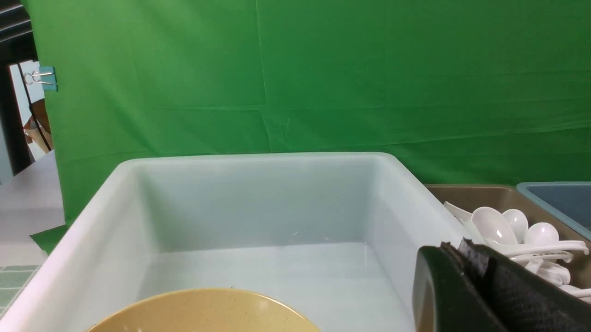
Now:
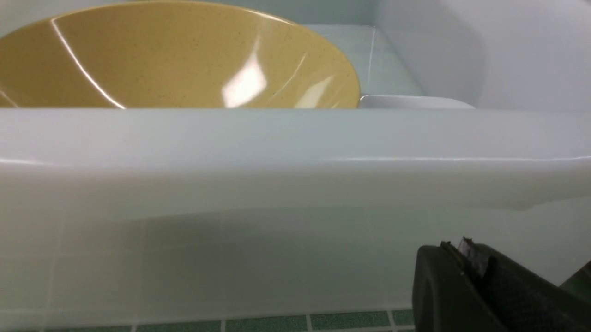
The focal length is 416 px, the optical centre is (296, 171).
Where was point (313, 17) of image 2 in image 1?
[311, 237]
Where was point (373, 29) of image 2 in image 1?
[365, 245]
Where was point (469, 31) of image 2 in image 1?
hidden
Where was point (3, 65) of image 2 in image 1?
out of view
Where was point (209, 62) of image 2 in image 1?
out of view
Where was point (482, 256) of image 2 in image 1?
on the gripper
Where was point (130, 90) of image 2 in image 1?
out of view
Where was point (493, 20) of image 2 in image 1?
hidden
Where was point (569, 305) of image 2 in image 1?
on the gripper
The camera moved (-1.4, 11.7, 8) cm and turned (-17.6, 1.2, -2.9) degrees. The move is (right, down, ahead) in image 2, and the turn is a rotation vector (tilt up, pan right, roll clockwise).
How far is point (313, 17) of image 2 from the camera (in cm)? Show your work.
Match in image 1: (311, 237)
Lens distortion: small
With the camera's turn undone = (311, 237) rotated by (17.6, -1.2, 2.9) degrees = (302, 109)
Shift in y = 109 - 17 = 92 px
Pixels from centre = 109 - 171 = -62 px
Depth = (focal length * move down - pixels from centre * move ahead) / shift = (416 * 11.7 - (-62) * 8) / 92 = (4867.2 - (-496)) / 92 = 5363.2 / 92 = 58.3 cm
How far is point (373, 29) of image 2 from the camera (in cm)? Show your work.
Match in image 1: (365, 245)
Lens distortion: small
With the camera's turn undone = (365, 245) rotated by (17.6, -1.2, 2.9) degrees = (355, 119)
Shift in y = 119 - 29 = 90 px
Pixels from centre = 119 - 171 = -52 px
Depth = (focal length * move down - pixels from centre * move ahead) / shift = (416 * 11.7 - (-52) * 8) / 90 = (4867.2 - (-416)) / 90 = 5283.2 / 90 = 58.7 cm
